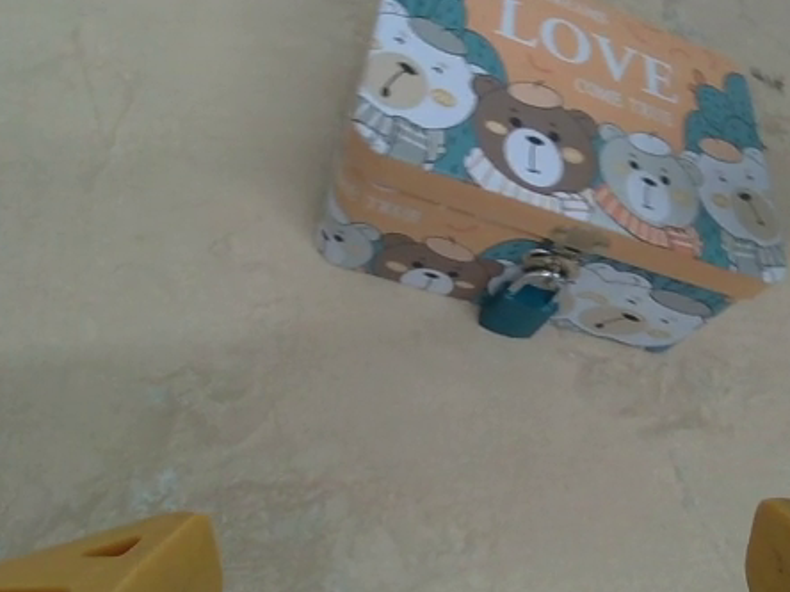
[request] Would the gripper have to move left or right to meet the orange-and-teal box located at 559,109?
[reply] right
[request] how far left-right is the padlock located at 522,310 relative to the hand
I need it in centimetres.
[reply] right 1.8 cm
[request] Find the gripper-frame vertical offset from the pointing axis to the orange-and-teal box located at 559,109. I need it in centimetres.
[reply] up 1.6 cm
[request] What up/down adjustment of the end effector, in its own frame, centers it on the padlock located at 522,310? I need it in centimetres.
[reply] down 5.8 cm
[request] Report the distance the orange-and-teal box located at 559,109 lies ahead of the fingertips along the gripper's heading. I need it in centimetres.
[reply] 19.7 cm
